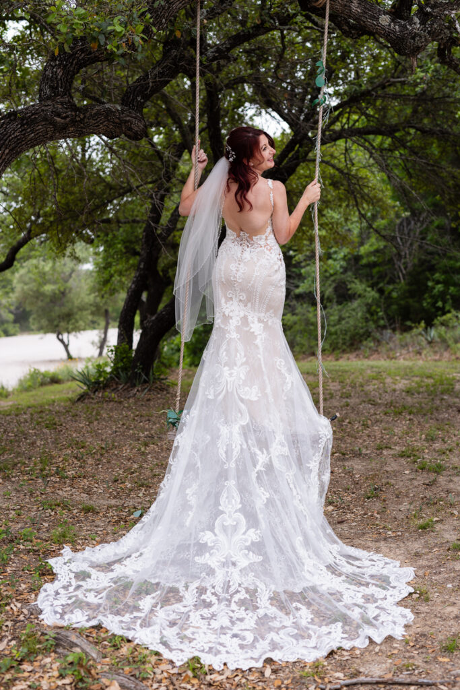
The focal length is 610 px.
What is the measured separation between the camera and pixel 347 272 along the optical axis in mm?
17812

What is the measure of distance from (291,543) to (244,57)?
19.6ft

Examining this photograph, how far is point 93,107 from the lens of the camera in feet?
15.2

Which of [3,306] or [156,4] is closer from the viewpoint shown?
[156,4]

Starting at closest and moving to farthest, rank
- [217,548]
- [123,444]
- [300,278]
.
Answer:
1. [217,548]
2. [123,444]
3. [300,278]

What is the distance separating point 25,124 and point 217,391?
2.37 meters

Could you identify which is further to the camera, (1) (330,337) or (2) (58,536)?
(1) (330,337)

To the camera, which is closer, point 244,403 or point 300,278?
point 244,403

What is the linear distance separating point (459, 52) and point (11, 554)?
24.6ft

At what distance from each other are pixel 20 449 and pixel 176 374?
592 centimetres

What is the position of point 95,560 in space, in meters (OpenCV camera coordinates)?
(-0.78, 1.25, 3.58)

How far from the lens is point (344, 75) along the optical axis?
26.4 feet

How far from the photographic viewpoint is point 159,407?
8883mm

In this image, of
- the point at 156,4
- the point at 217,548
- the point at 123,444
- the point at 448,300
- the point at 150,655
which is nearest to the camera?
the point at 150,655

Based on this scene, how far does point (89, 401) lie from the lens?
9539mm

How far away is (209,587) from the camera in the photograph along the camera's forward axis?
3.18 meters

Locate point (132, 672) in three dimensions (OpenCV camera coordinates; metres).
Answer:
(-0.42, 1.41, 2.64)

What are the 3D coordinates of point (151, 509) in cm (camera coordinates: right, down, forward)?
(-47, 97, 364)

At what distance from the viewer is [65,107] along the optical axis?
14.6 ft

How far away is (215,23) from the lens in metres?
6.70

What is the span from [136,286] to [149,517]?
22.9ft

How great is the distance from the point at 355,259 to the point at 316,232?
14938mm

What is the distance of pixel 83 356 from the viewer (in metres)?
30.5
